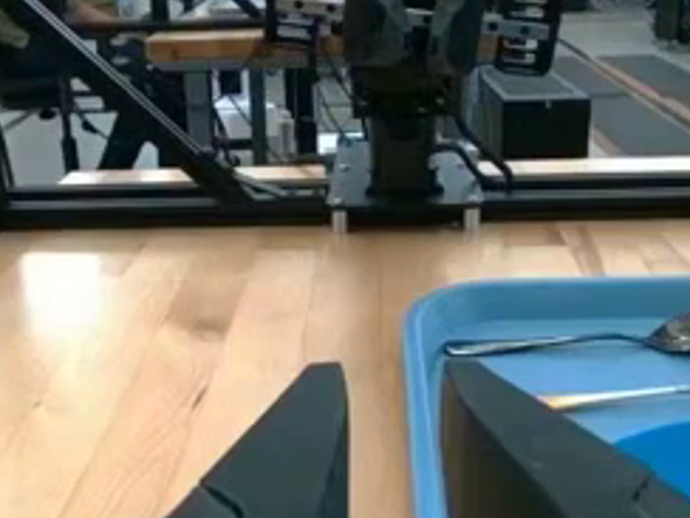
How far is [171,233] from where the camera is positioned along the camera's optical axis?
29.53 inches

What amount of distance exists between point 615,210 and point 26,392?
48.2 cm

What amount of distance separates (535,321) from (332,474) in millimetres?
500

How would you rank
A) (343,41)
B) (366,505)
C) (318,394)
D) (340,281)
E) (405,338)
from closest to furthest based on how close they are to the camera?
(318,394), (366,505), (405,338), (343,41), (340,281)

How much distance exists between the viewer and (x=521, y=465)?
82mm

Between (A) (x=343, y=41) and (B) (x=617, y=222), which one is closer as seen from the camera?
(A) (x=343, y=41)

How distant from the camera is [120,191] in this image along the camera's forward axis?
80.3cm

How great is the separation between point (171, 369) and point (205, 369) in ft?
0.065

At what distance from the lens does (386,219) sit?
29.48 inches

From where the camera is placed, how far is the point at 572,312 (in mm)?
567

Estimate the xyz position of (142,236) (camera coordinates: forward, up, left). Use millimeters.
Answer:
(745, 18, 165)

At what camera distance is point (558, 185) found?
2.595 ft

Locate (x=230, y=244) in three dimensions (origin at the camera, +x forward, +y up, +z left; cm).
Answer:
(71.7, 1.1, 9.0)

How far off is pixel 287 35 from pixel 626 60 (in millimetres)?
4868

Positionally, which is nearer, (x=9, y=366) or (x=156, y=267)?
(x=9, y=366)

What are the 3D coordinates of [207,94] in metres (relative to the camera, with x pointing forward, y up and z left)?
(1.979, 0.355, 0.298)

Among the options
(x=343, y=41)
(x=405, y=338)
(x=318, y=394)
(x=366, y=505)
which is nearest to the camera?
(x=318, y=394)

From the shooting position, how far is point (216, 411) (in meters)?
0.477

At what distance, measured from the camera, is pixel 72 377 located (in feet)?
1.704

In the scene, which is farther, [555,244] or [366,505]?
[555,244]

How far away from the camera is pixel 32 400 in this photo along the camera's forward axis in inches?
19.51

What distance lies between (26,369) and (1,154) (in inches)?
11.83

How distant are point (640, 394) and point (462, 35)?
0.769ft
